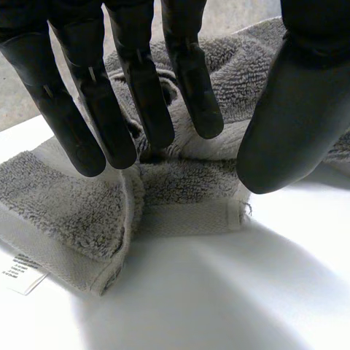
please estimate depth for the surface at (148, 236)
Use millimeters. 158 millimeters
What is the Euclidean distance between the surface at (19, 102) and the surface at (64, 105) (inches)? 21.6 inches
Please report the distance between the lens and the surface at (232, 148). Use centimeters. 16.5 centimeters
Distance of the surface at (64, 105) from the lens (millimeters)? 118 millimeters
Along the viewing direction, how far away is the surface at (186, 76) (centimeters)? 14.3 centimeters
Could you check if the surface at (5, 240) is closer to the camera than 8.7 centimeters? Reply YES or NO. NO
